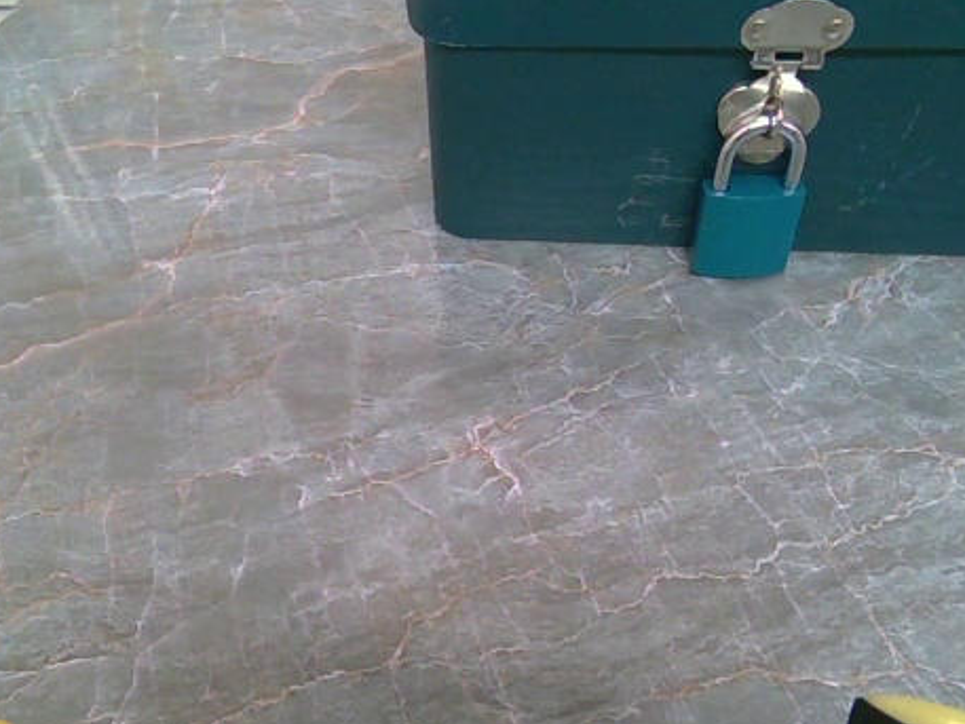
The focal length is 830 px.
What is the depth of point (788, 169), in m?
0.202
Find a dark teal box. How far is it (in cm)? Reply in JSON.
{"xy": [598, 119], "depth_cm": 20.5}
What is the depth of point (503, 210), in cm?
23.2
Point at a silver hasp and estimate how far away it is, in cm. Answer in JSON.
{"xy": [788, 30], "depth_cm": 17.9}
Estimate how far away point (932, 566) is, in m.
0.169
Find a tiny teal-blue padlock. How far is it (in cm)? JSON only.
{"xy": [746, 222], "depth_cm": 21.1}
